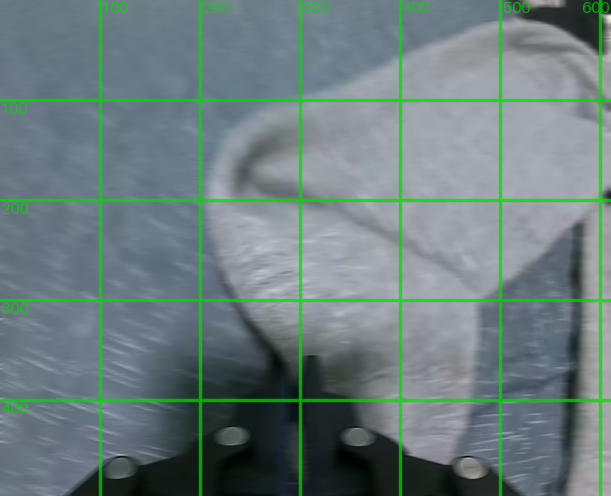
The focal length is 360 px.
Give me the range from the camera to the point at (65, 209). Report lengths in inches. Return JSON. {"value_in": 6.5}
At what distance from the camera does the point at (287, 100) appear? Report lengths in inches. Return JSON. {"value_in": 8.6}
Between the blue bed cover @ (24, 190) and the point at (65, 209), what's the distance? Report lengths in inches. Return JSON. {"value_in": 1.4}
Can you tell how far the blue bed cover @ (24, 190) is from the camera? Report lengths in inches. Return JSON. {"value_in": 6.5}
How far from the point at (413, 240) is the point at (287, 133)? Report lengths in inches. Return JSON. {"value_in": 3.2}
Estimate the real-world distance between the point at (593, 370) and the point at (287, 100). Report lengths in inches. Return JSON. {"value_in": 10.6}
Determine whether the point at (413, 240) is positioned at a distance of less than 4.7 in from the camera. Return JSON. {"value": false}
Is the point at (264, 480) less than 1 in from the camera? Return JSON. {"value": false}
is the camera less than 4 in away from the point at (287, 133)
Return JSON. {"value": false}
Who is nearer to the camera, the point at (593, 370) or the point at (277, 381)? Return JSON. {"value": "point at (277, 381)"}
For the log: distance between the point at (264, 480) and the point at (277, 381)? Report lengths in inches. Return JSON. {"value_in": 1.6}
